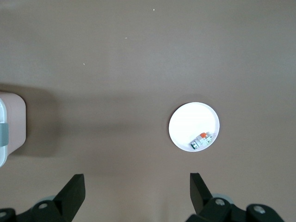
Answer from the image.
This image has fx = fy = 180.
Query: Test: the white plate at (188, 122) width greater than 86 millimetres? Yes or no?
Result: Yes.
Query: What's the camera depth reading for the white plate at (188, 122) in millimetres? Number only.
Result: 655
